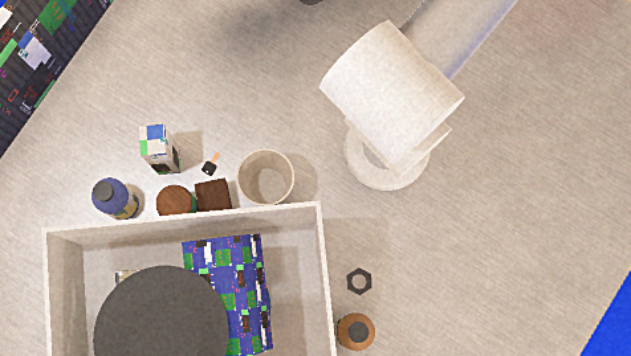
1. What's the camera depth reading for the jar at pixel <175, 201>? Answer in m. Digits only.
1.38
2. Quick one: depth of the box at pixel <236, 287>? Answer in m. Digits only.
1.28
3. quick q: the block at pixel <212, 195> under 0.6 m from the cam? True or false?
false
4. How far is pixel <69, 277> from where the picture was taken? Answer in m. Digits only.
1.38
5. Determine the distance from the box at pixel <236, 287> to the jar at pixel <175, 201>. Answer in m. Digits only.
0.18
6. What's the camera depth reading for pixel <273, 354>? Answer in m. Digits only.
1.46
